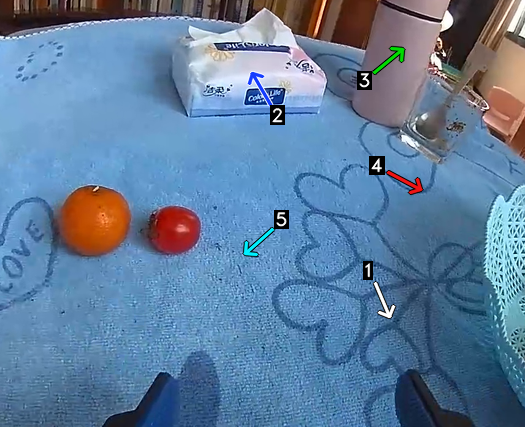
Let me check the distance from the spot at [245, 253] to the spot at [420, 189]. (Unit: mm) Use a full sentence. The distance from the spot at [245, 253] to the spot at [420, 189] is 168 mm.
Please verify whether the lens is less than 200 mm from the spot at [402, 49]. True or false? false
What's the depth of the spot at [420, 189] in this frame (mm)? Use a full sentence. The camera is separated from the spot at [420, 189] by 293 mm.
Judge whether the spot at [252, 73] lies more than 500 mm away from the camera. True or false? false
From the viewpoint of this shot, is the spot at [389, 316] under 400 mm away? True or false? true
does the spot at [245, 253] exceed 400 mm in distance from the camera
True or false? false
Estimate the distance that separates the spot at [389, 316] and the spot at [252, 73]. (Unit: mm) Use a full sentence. The spot at [389, 316] and the spot at [252, 73] sit about 221 mm from each other.
